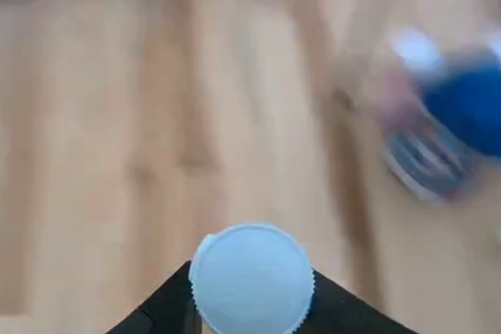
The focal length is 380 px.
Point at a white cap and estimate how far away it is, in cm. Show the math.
Position in the image: (250, 269)
Endpoints: (192, 285), (313, 285)
Span in the image = 313 - 192 = 121 px
True span ≈ 2.7 cm
Distance = focal length * true span / span in the image = 380 * 2.7 / 121 = 8.5 cm
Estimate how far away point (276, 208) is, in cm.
35.2
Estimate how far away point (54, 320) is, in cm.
32.5
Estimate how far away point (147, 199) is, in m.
0.367
